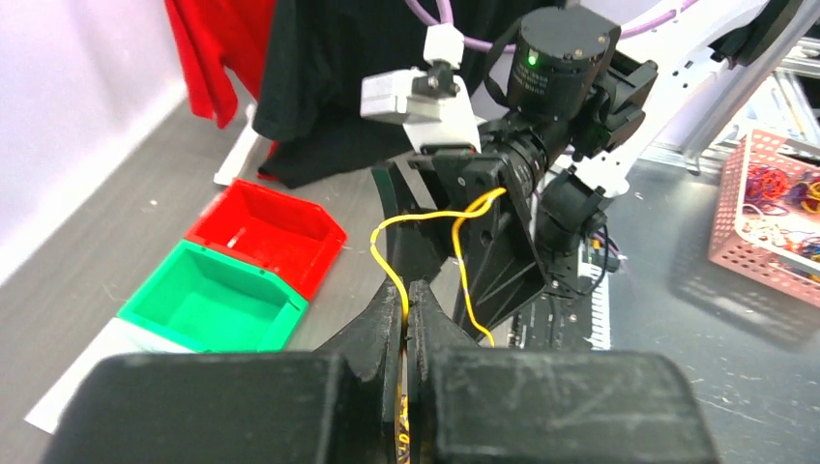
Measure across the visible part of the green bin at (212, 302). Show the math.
Actual span ≈ 18.6 cm
Edges: (151, 276), (289, 336)
Span in the image = sqrt((289 - 151)^2 + (336 - 276)^2) = 150 px
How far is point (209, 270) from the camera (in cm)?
57.1
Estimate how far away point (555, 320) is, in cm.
59.5
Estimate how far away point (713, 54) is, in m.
0.44
